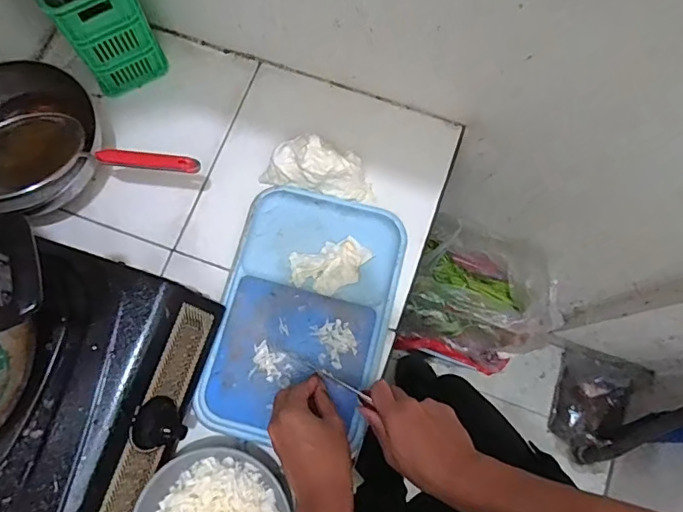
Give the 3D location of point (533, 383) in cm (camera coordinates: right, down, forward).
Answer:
(52.0, 34.6, 139.4)

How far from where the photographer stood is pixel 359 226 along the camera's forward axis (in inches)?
25.32

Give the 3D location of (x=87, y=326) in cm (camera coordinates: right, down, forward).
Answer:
(-25.3, 7.0, 48.9)

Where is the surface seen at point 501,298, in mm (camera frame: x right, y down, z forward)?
(323, 85, 1037)

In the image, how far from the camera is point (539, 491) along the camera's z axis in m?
0.436

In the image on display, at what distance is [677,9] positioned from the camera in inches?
17.54

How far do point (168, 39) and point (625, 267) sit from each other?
33.65 inches

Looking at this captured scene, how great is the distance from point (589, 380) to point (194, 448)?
118.7 centimetres

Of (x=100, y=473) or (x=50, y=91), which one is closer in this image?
(x=100, y=473)

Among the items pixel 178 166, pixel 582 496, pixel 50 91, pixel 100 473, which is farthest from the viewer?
pixel 50 91

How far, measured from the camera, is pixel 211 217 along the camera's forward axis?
2.119 ft

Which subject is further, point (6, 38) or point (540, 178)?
point (540, 178)

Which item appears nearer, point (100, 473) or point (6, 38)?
point (100, 473)

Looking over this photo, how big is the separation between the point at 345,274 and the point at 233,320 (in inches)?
5.70

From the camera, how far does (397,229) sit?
0.633 metres

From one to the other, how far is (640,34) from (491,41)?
0.134m

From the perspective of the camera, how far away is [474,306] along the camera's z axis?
0.929m

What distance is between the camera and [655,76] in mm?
532

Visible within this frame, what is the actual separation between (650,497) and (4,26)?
1592 mm

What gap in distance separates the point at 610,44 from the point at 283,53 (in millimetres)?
388

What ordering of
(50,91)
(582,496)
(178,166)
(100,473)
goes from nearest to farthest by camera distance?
(582,496)
(100,473)
(178,166)
(50,91)

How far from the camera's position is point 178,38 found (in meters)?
0.707

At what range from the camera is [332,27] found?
23.44 inches
